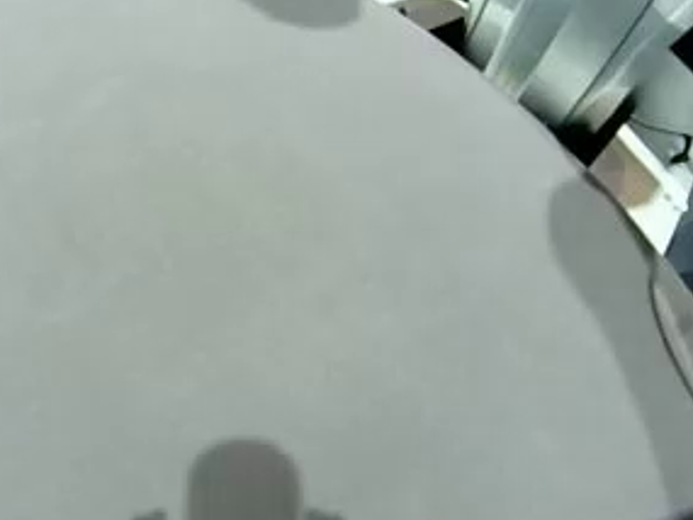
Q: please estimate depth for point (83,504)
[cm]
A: about 25.5 centimeters
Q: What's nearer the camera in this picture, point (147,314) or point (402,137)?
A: point (147,314)
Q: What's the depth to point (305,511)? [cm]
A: about 29.0 centimeters
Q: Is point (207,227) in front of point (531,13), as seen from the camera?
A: yes
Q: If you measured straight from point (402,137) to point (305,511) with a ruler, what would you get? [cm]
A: about 32.8 centimeters
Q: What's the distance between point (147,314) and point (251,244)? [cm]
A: about 9.2 centimeters
